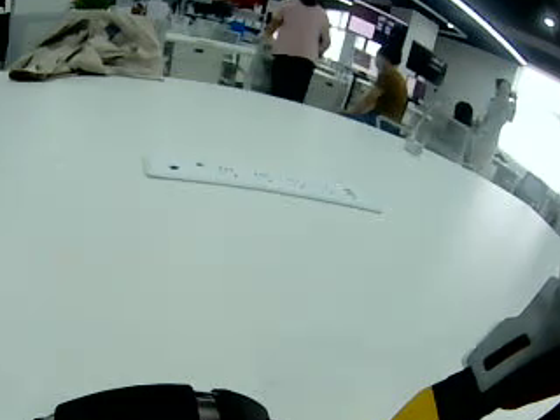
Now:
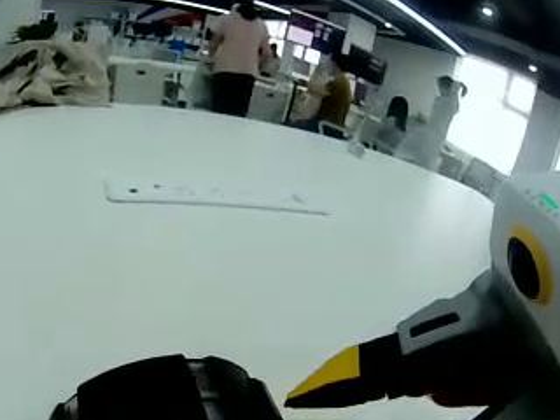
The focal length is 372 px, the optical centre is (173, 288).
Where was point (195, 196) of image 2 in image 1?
[242, 180]
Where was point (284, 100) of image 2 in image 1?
[343, 91]
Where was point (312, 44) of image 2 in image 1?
[373, 37]
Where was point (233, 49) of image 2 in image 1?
[292, 34]
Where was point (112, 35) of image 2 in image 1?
[171, 12]
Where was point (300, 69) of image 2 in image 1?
[360, 61]
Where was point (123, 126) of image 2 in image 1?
[174, 102]
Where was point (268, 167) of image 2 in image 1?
[322, 156]
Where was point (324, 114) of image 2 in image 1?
[381, 109]
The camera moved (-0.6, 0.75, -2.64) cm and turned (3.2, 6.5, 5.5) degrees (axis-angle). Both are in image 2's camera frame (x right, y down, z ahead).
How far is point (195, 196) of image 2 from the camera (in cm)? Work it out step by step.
Same point in image 1: (242, 180)
Lens distortion: small
Corrected for the turn = (242, 180) rotated by (-3.2, -6.5, -5.5) degrees = (189, 199)
Parallax in x = 189 - 195 = -6 px, too small to triangulate
Depth ≈ 43.5 cm
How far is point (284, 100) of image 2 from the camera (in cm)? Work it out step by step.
Same point in image 1: (343, 91)
Lens distortion: too large to triangulate
Depth ≈ 311.1 cm
